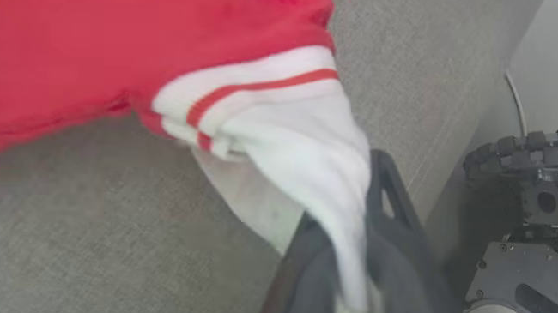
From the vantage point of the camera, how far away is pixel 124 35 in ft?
0.638

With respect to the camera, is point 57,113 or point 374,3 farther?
point 374,3

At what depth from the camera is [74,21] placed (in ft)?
0.656

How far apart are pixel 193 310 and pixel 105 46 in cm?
12.0

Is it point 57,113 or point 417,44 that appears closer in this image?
point 57,113

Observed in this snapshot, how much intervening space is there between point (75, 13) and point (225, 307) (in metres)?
0.146

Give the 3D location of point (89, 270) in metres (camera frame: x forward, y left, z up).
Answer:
(0.194, 0.076, -0.047)

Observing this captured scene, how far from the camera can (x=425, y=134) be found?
237 millimetres

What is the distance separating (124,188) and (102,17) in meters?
0.076

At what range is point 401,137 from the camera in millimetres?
232

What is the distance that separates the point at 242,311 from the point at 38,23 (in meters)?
0.155

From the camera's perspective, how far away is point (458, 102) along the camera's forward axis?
0.803 ft

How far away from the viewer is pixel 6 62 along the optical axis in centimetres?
19.6

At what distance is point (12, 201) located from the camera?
0.636 ft

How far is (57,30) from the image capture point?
199 mm

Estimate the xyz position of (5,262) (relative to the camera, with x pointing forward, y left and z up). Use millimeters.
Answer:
(189, 106, -42)

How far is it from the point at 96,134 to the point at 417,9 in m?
0.191

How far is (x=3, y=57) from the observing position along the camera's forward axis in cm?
19.6

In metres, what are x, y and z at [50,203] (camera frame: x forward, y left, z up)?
(0.196, 0.093, -0.019)

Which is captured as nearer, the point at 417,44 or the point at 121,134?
the point at 121,134
